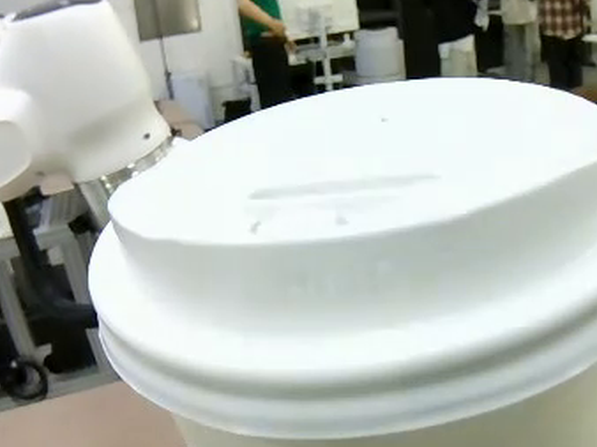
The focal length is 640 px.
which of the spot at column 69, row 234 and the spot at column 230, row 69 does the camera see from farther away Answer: The spot at column 230, row 69
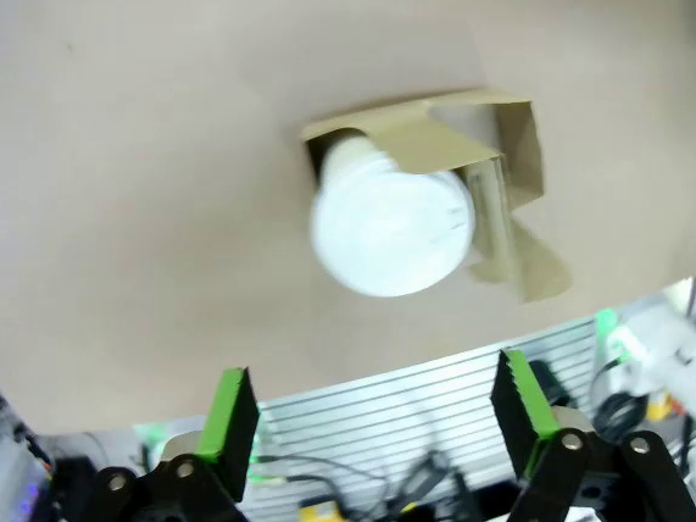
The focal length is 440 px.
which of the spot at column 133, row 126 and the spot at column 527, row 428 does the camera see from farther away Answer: The spot at column 133, row 126
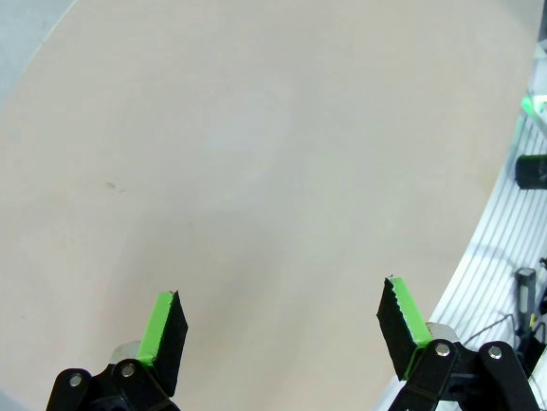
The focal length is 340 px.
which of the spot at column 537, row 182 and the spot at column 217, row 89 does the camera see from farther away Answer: The spot at column 537, row 182
